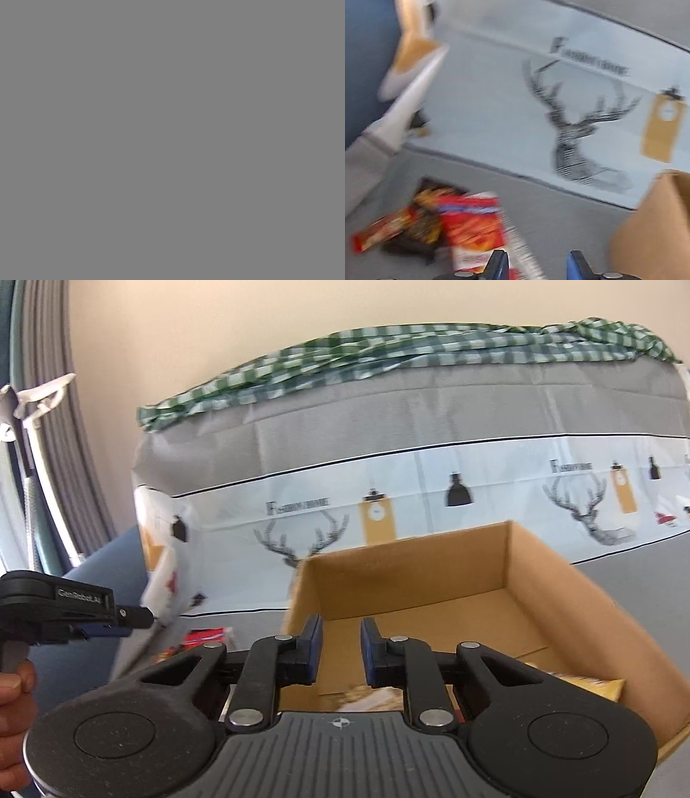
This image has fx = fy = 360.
Operator: What is the true 3D distance from the open cardboard box at (650,236) to point (481,219)? [cm]
Robot: 17.0 cm
Operator: If I'm looking through this camera, how far away is the open cardboard box at (650,236)? [cm]
Robot: 32.4 cm
Operator: Say the depth of point (629,34). [cm]
Robot: 54.0 cm
Operator: Which of point (421,44) and point (628,153) is the camera farther from?
Robot: point (628,153)
Operator: distance camera point (436,236)
[cm]
Robot: 33.4 cm
Operator: Report the depth difference of point (558,62) with respect to point (481,219). [cm]
Robot: 20.2 cm
